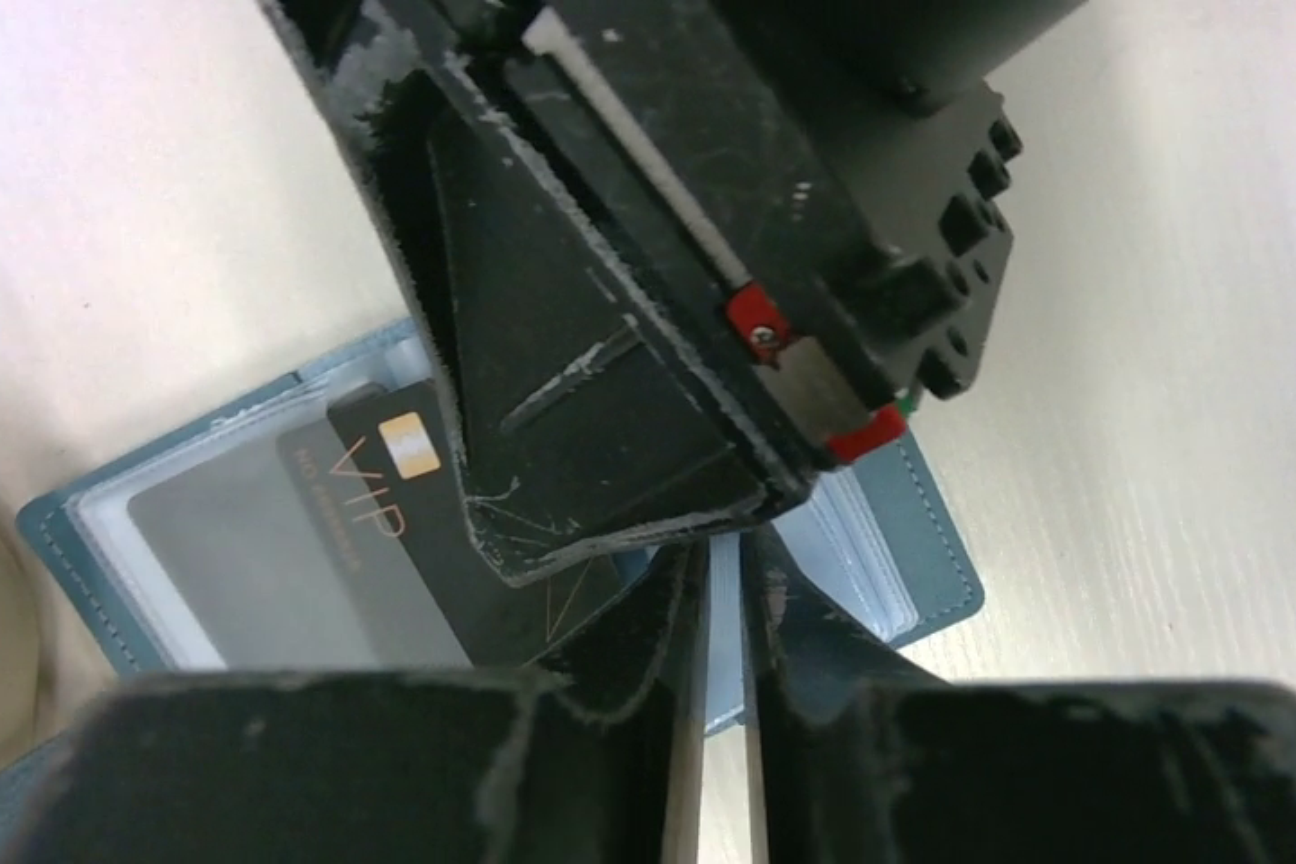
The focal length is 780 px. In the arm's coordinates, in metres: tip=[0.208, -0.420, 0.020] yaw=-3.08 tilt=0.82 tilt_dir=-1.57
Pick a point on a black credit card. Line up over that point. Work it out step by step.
Black credit card: pixel (364, 540)
Where the gripper would land: (721, 524)
Gap right in the image ≈ -0.067 m
Gap up in the image ≈ 0.000 m
Image right, in the arm's axes = (cos(yaw), sin(yaw)) = (cos(-3.08), sin(-3.08)) = (-0.998, -0.062)
Image up, in the arm's axes = (-sin(yaw), cos(yaw)) = (0.062, -0.998)
Move = gap right × image right + gap up × image up = -0.067 × (-0.998, -0.062) + 0.000 × (0.062, -0.998) = (0.067, 0.004) m
Target = tip + move = (0.208, -0.420) + (0.067, 0.004) = (0.275, -0.416) m
Distance to move = √(0.067² + 0.004²) = 0.067 m
Lined up already (within 0.02 m)? 0.067 ≥ 0.02, so no
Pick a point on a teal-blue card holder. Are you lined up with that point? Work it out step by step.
Teal-blue card holder: pixel (902, 540)
Where the gripper would land: (721, 524)
Gap right in the image ≈ 0.035 m
Gap up in the image ≈ -0.002 m
Image right, in the arm's axes = (cos(yaw), sin(yaw)) = (cos(-3.08), sin(-3.08)) = (-0.998, -0.062)
Image up, in the arm's axes = (-sin(yaw), cos(yaw)) = (0.062, -0.998)
Move = gap right × image right + gap up × image up = 0.035 × (-0.998, -0.062) + (-0.002) × (0.062, -0.998) = (-0.035, 0.000) m
Target = tip + move = (0.208, -0.420) + (-0.035, 0.000) = (0.173, -0.420) m
Distance to move = √((-0.035)² + 0.000²) = 0.035 m
Lined up (within 0.02 m)? 0.035 ≥ 0.02, so no
